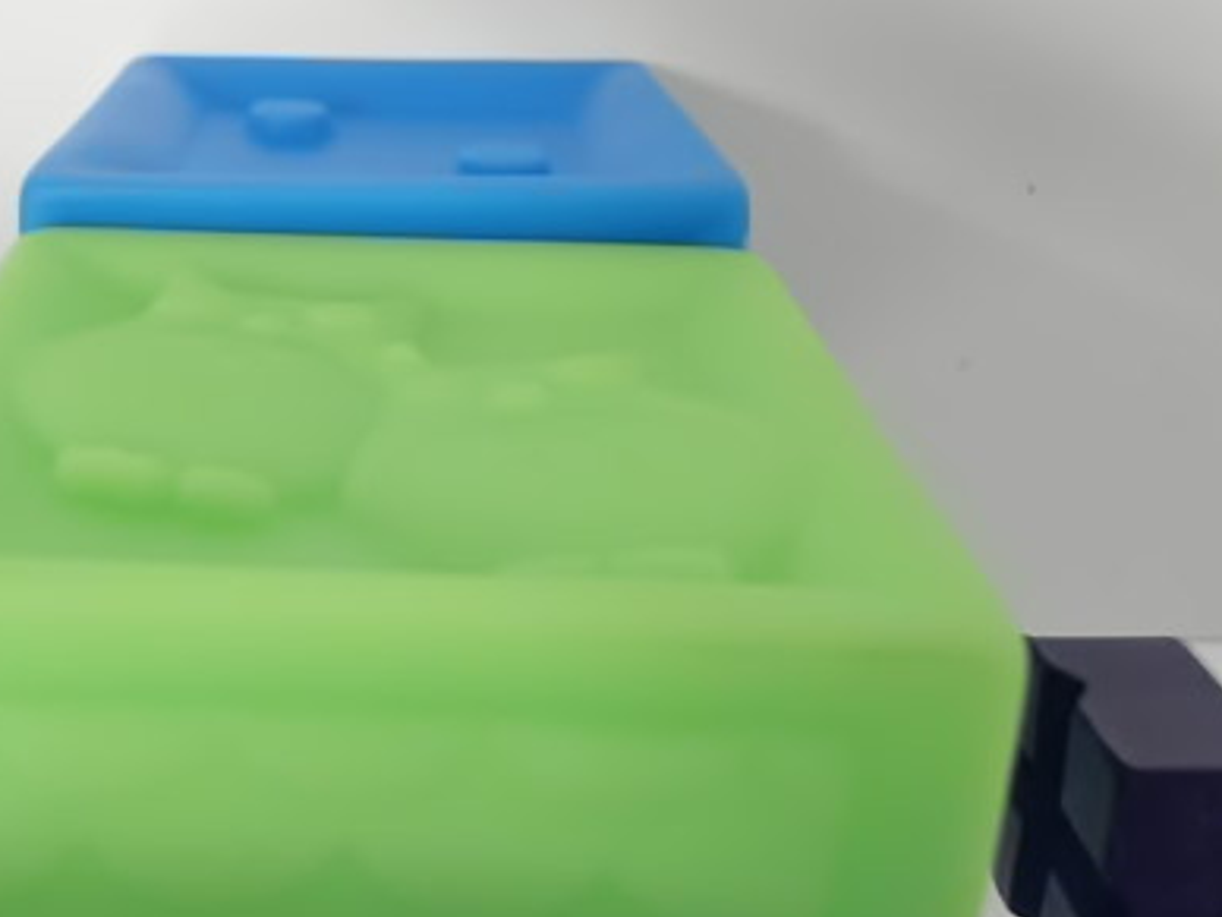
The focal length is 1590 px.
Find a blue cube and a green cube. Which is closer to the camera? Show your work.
Blue cube: pixel (502, 184), depth ≈ 11.7 cm
Green cube: pixel (300, 616), depth ≈ 6.8 cm
Comparison: 6.8 < 11.7
Closer: green cube
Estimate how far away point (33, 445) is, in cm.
8.0
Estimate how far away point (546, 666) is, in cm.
6.9
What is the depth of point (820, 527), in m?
0.077
